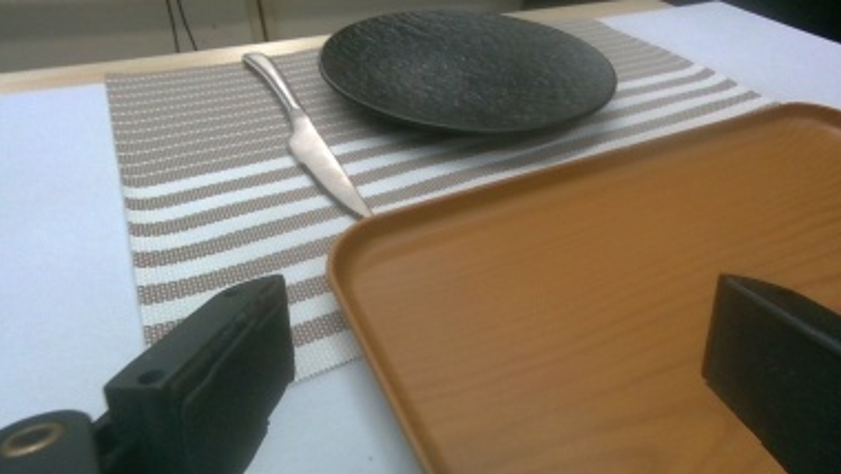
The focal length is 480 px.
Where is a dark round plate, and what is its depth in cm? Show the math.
Position in the image: (452, 71)
Endpoints: (322, 71), (614, 71)
Size in the image = 614 - 322 = 292 px
Physical size ≈ 20.0 cm
Depth = focal length · physical size / size in the image = 480 · 20.0 / 292 = 32.9 cm
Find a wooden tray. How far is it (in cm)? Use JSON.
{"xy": [525, 289], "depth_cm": 20.7}
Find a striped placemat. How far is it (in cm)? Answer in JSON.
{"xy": [235, 222], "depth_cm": 22.9}
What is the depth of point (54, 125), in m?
0.283
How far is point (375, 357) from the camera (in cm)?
17.6
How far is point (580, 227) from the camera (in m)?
0.239
